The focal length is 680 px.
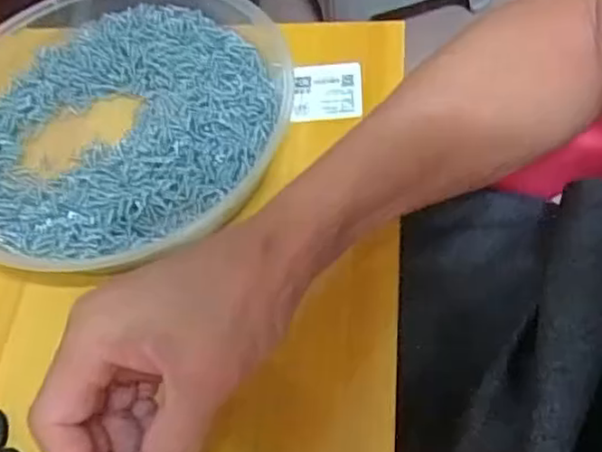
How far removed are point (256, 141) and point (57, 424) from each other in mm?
213

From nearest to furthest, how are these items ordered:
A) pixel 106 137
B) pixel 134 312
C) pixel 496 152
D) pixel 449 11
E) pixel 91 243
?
1. pixel 134 312
2. pixel 496 152
3. pixel 91 243
4. pixel 106 137
5. pixel 449 11

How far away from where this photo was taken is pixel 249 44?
0.468m

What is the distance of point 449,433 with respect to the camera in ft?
1.226

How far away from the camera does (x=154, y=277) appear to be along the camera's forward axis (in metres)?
0.282

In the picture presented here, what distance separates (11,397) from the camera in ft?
1.277

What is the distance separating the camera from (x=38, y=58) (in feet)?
1.597

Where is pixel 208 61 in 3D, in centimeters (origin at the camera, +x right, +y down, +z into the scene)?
(-6.3, -11.3, 47.2)

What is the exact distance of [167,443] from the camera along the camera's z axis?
0.284m

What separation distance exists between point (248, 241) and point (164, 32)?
24.7 centimetres

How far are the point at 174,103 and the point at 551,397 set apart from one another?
28.8 cm

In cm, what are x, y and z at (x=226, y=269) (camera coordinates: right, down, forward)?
(-3.0, 1.8, 28.7)

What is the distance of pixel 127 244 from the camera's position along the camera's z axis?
400 millimetres

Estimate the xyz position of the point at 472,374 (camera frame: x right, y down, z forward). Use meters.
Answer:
(0.099, 0.086, 0.388)

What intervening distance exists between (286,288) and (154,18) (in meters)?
0.282

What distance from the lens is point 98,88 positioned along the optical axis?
19.07 inches

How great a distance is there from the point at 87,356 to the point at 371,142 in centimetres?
15.3

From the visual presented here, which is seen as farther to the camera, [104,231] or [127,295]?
[104,231]

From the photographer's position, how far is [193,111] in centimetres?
44.0

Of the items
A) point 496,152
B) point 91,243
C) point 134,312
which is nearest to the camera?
point 134,312

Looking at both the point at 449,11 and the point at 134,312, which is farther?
the point at 449,11

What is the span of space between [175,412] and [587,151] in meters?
0.294

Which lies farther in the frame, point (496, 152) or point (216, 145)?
point (216, 145)
